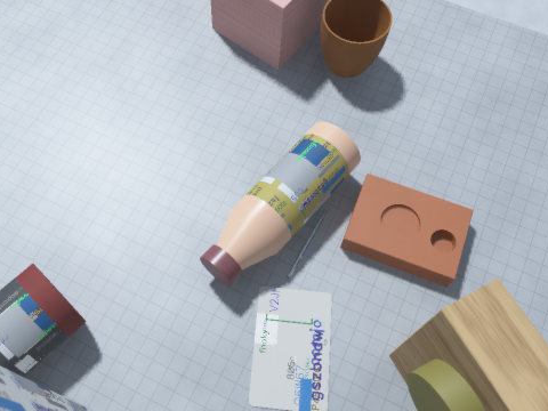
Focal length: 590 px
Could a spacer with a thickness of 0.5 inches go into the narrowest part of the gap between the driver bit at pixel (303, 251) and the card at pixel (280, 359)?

No.

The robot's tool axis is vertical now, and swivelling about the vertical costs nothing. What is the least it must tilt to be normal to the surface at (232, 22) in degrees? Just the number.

90

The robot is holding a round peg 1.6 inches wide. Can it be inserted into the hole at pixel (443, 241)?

No.

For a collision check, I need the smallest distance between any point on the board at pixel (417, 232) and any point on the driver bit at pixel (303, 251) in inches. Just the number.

0.7

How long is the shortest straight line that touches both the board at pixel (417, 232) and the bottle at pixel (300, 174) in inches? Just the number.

0.4

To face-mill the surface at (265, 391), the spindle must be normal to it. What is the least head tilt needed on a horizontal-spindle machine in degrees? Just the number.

90

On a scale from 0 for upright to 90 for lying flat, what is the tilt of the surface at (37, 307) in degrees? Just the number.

71

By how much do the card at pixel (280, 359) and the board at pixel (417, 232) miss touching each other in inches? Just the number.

1.5

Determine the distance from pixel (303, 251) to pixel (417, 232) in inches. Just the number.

3.4

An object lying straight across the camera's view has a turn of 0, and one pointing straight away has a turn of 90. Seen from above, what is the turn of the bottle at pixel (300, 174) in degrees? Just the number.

50

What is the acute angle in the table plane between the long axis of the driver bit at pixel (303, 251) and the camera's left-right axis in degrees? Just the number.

61

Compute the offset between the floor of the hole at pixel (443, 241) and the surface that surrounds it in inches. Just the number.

0.3

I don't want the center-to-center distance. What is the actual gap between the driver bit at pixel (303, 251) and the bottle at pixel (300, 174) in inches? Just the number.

0.3

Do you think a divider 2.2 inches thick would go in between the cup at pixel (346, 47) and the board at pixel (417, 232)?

Yes.

